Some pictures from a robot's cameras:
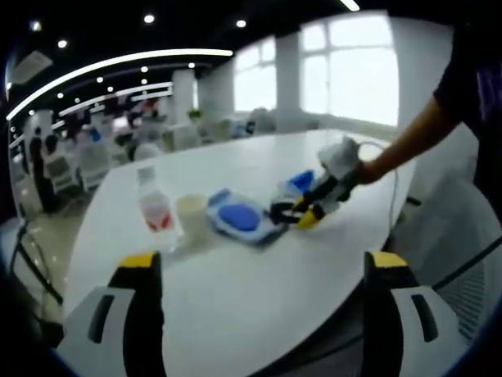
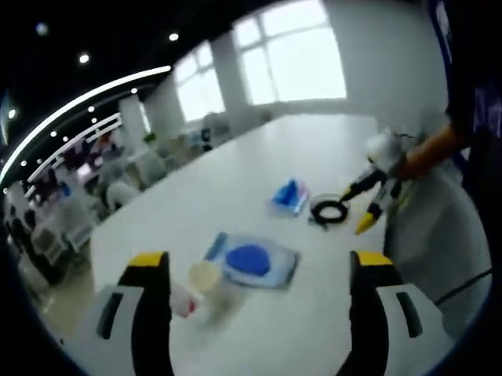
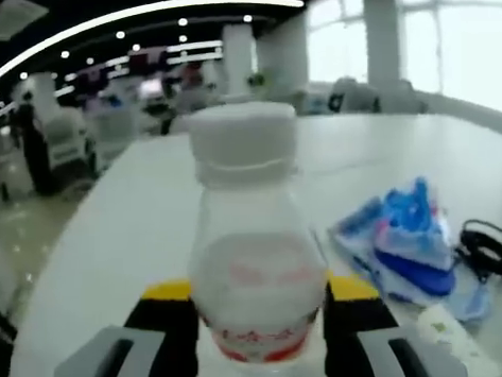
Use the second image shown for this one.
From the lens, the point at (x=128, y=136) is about 3.79 metres away.
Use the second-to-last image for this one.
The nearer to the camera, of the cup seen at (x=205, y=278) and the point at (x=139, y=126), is the cup seen at (x=205, y=278).
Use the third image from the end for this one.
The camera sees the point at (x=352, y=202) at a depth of 0.44 metres.
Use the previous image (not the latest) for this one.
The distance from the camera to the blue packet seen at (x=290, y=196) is 0.52 metres.
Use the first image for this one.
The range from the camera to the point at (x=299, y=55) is 2.28 metres.
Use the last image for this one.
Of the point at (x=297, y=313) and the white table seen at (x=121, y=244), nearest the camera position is the point at (x=297, y=313).
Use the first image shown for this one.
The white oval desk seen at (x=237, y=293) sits 0.23 metres from the camera.
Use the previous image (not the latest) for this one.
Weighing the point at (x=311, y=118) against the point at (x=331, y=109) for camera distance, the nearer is the point at (x=311, y=118).
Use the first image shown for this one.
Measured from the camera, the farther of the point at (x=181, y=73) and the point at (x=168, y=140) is the point at (x=181, y=73).
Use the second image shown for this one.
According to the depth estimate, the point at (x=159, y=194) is 0.80 metres from the camera.
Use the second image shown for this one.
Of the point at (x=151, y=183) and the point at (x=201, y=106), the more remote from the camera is the point at (x=201, y=106).
